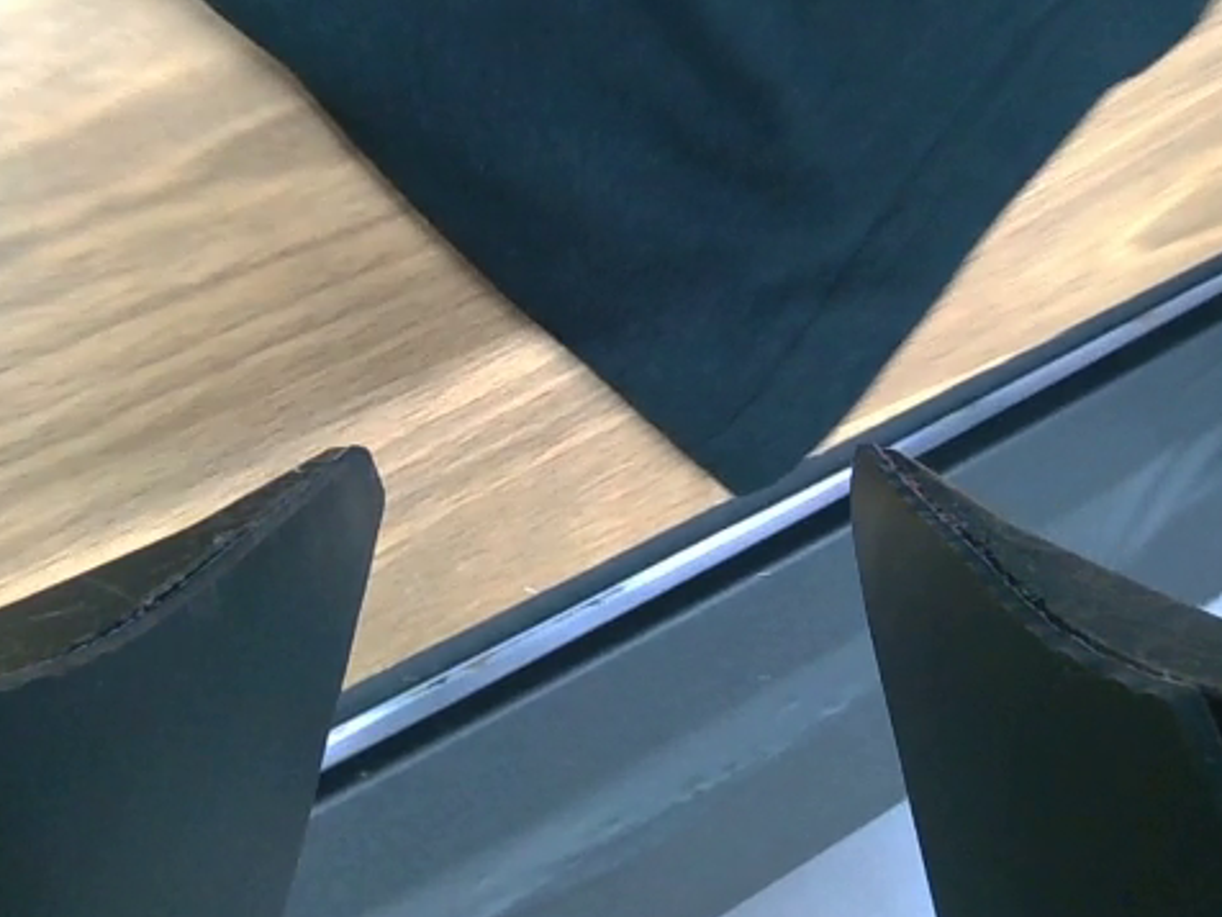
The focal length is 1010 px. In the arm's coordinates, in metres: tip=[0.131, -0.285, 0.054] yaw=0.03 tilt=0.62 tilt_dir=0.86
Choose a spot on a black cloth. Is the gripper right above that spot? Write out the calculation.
Black cloth: pixel (709, 21)
Where the gripper would land: (515, 354)
Error right in the image ~ 0.036 m
Error up in the image ~ 0.058 m
Image right, in the arm's axes = (cos(yaw), sin(yaw)) = (cos(0.03), sin(0.03)) = (1.000, 0.030)
Image up, in the arm's axes = (-sin(yaw), cos(yaw)) = (-0.030, 1.000)
Move = error right * image right + error up * image up = 0.036 * (1.000, 0.030) + 0.058 * (-0.030, 1.000) = (0.034, 0.059) m
Goal = tip + move = (0.131, -0.285) + (0.034, 0.059) = (0.165, -0.226) m
Distance to move = sqrt(0.034**2 + 0.059**2) = 0.068 m
Lined up (within 0.02 m)? 0.068 >= 0.02, so no
